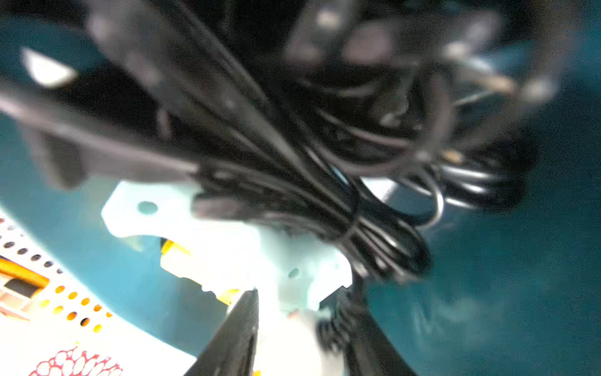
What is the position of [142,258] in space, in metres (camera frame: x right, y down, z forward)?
(-0.117, 0.052, 0.158)

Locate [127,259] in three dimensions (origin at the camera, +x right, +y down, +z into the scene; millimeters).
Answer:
(-118, 49, 145)

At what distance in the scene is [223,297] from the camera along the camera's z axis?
0.167 metres

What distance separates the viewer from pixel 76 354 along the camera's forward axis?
17.14 inches

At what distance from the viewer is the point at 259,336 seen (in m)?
0.101

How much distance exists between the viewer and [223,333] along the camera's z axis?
69mm

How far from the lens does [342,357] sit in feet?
0.285

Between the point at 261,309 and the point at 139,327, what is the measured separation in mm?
127

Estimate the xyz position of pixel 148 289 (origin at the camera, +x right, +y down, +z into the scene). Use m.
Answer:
(-0.118, 0.078, 0.166)

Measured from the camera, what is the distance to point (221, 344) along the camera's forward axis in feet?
0.212

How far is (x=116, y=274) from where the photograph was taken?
0.140 m

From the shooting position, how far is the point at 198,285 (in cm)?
18.9

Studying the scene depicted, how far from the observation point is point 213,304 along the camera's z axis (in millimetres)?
188
